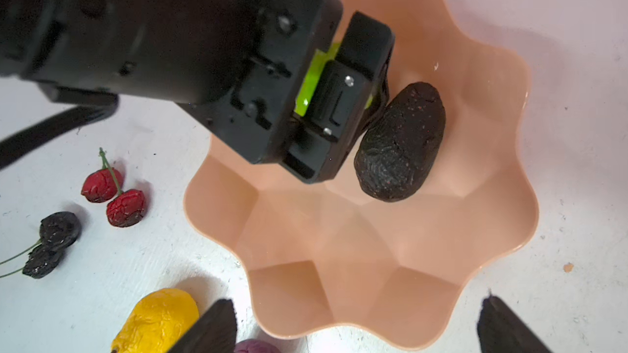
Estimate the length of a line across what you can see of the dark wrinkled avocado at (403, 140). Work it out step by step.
Real size ≈ 8.7 cm
Edges: (375, 197), (431, 85)
Size in pixels = sqrt((431 - 375)^2 + (197 - 85)^2) = 125 px
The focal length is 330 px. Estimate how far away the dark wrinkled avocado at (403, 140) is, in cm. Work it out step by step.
Depth = focal length * real size / size in pixels = 330 * 8.7 / 125 = 23.0 cm
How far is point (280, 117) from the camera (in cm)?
12.2
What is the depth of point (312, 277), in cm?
24.4
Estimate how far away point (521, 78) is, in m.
0.225
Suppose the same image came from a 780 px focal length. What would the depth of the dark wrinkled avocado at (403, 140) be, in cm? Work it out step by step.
Depth = focal length * real size / size in pixels = 780 * 8.7 / 125 = 54.3 cm
